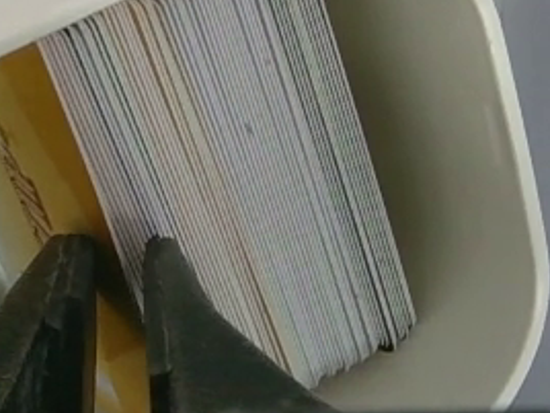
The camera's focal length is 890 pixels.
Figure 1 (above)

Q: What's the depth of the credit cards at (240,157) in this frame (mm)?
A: 149mm from the camera.
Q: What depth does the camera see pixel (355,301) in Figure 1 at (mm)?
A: Pixel (355,301) in Figure 1 sits about 171mm away.
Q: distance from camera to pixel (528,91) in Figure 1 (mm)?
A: I'd estimate 271mm.
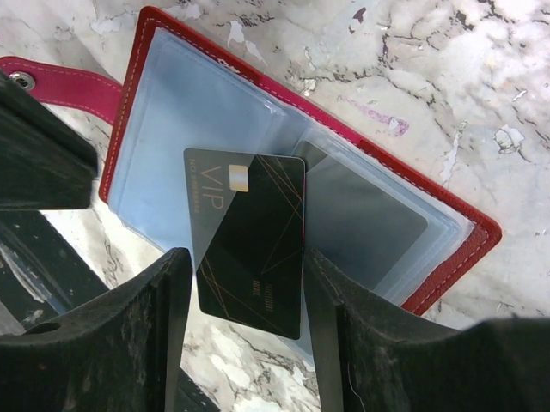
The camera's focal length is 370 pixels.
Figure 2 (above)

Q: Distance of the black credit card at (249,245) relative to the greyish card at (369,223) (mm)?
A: The distance is about 51mm.
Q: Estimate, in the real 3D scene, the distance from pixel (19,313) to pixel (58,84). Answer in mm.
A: Roughly 211mm.
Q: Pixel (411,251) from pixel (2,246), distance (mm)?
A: About 284mm.
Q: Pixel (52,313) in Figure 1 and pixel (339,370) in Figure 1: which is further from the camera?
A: Pixel (339,370) in Figure 1 is the more distant one.
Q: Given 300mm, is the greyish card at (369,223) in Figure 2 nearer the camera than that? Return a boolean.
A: True
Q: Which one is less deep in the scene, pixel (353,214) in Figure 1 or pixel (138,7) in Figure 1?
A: Pixel (138,7) in Figure 1 is closer.
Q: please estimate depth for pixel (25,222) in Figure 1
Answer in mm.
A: 165mm or so.
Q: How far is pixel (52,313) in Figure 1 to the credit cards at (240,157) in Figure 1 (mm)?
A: Looks like 54mm.
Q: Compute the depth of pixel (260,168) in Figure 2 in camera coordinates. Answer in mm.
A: About 146mm from the camera.
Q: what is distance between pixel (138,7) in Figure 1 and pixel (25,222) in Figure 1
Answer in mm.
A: Best guess: 52mm.
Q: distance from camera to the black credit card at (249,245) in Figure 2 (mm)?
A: Maybe 160mm.
